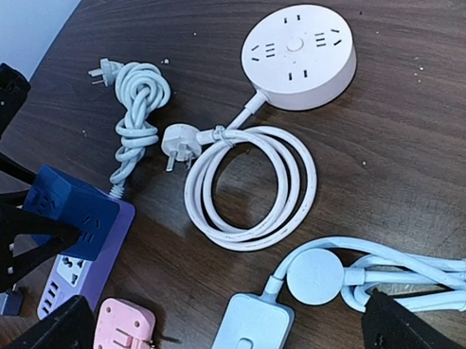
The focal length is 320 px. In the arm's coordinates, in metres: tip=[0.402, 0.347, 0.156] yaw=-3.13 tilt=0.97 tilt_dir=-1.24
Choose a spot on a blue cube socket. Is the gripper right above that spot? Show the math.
Blue cube socket: pixel (60, 197)
Going straight down, the gripper lands at: (313, 306)
Gap right in the picture: about -0.167 m
Gap up in the picture: about 0.080 m
Picture right, in the arm's axes = (cos(yaw), sin(yaw)) = (cos(-3.13), sin(-3.13)) = (-1.000, -0.012)
Picture up, in the arm's axes = (-sin(yaw), cos(yaw)) = (0.012, -1.000)
Move = gap right * picture right + gap up * picture up = -0.167 * (-1.000, -0.012) + 0.080 * (0.012, -1.000) = (0.168, -0.078) m
Goal = tip + move = (0.402, 0.347) + (0.168, -0.078) = (0.570, 0.269) m
Distance to move = sqrt(0.168^2 + (-0.078)^2) = 0.185 m
Lined up (within 0.02 m)? 0.185 >= 0.02, so no
